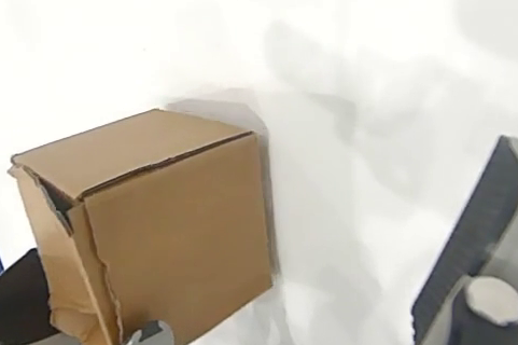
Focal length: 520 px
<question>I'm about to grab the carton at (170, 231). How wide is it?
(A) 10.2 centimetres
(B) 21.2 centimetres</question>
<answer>A</answer>
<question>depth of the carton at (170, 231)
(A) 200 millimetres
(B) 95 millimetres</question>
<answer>A</answer>
